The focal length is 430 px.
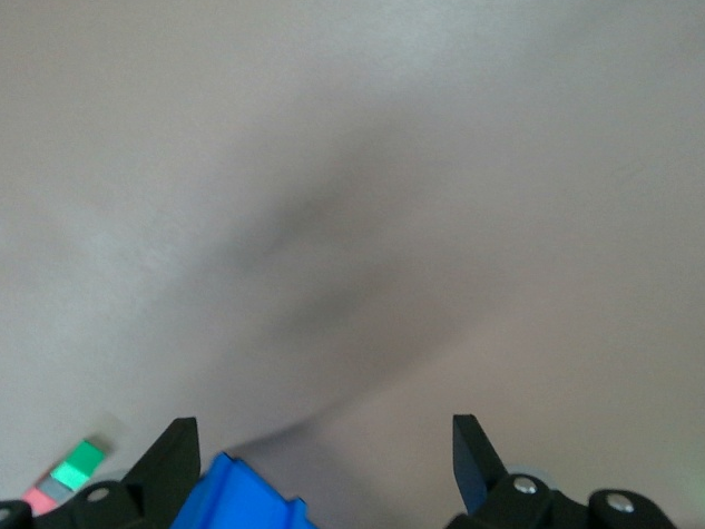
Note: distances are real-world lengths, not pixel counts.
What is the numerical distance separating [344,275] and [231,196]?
134mm

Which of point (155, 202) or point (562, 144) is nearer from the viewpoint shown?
point (562, 144)

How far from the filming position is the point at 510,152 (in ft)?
1.230

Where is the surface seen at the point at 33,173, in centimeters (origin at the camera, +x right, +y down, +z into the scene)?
(-30.5, -8.8, 41.1)

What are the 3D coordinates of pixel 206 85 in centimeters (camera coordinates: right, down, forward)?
(-12.5, -15.4, 36.9)

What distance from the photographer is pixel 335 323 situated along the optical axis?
1.502 feet

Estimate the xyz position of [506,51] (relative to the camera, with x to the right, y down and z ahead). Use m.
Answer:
(0.123, -0.171, 0.344)

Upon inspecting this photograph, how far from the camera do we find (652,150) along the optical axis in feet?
1.203

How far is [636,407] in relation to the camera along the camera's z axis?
47.7 centimetres

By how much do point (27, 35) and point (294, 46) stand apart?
0.227m

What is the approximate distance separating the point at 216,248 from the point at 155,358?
16.4 centimetres

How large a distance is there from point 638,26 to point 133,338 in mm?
561

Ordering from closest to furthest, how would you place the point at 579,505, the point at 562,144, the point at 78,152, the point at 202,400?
the point at 579,505
the point at 562,144
the point at 78,152
the point at 202,400

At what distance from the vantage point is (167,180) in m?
0.406

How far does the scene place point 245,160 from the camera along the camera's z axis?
39.3 centimetres

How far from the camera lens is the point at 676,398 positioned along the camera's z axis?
1.539 ft

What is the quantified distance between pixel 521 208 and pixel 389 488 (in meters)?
0.392

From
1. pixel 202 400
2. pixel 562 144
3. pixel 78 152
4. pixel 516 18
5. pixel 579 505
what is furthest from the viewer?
pixel 202 400

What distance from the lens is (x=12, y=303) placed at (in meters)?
0.474

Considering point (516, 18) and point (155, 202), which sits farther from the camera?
point (155, 202)

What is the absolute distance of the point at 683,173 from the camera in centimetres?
37.2

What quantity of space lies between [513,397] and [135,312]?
430mm
